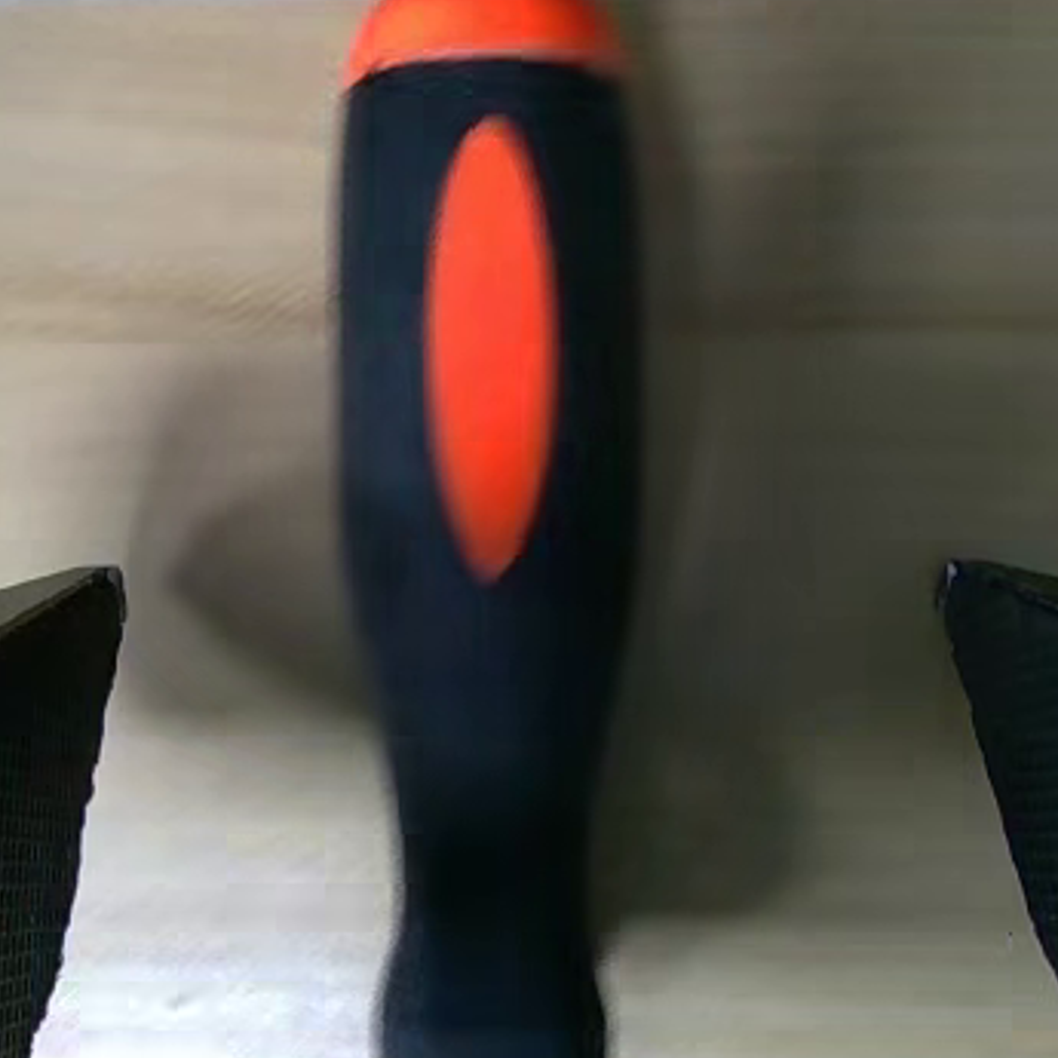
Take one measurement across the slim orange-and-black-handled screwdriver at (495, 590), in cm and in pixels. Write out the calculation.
True size ≈ 2.3 cm
Endpoints: (351, 590), (630, 590)
Size in pixels = 630 - 351 = 279 px
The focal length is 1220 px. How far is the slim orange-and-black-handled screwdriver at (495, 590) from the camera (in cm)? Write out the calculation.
Distance from the camera = focal length * true size / size in pixels = 1220 * 2.3 / 279 = 10.1 cm
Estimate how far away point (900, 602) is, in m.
0.103
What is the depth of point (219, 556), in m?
0.112
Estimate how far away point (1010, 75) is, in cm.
10.7
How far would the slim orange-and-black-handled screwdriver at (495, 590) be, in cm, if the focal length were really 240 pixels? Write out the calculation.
Distance from the camera = focal length * true size / size in pixels = 240 * 2.3 / 279 = 2.0 cm
